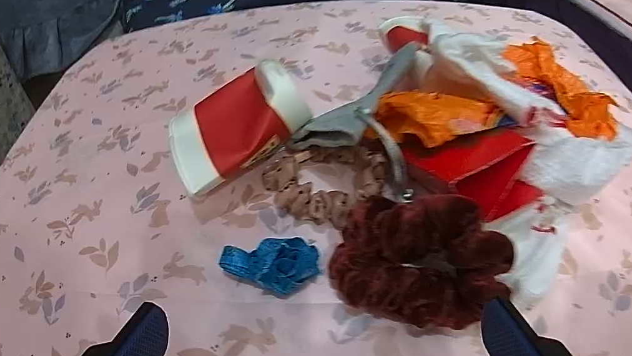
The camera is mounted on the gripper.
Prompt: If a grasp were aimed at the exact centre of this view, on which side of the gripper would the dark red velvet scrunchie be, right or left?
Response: right

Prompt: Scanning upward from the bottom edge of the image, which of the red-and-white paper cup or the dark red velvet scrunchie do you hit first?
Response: the dark red velvet scrunchie

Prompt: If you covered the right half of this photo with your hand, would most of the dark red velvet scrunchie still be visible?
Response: no

